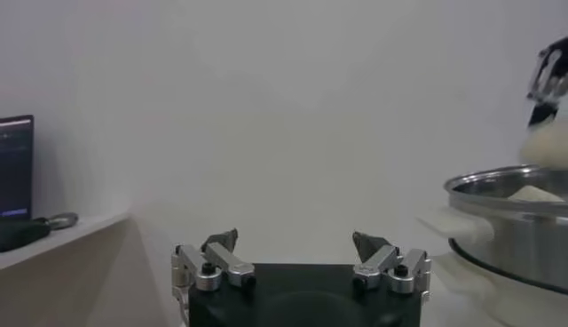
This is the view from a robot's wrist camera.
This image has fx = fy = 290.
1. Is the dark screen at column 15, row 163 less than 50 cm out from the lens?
Nope
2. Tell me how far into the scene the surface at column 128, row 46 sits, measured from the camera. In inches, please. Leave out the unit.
26.4
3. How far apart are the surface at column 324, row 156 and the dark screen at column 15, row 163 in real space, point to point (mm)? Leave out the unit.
711
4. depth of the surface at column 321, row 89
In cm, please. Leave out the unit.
64.7
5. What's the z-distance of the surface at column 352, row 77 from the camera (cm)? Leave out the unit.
64.2
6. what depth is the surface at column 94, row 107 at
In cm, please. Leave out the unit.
68.3
